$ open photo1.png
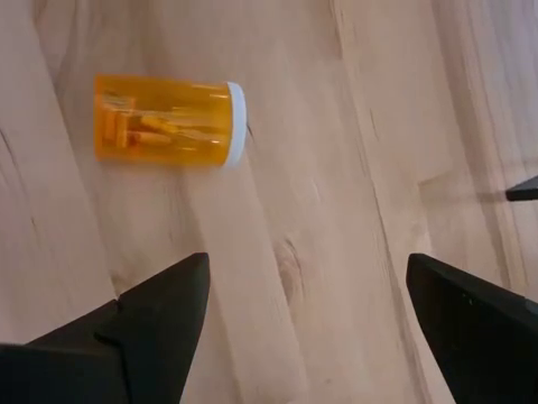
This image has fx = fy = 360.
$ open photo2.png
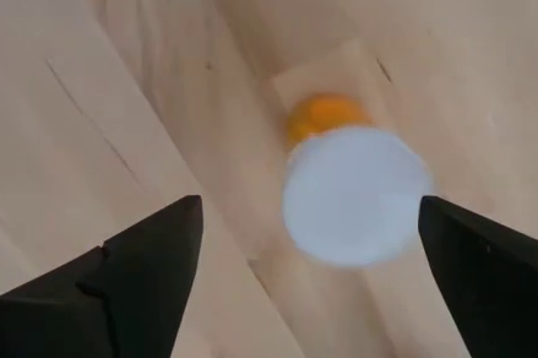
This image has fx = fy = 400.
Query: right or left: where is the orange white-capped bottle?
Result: right
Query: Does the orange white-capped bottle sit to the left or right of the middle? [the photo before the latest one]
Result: left
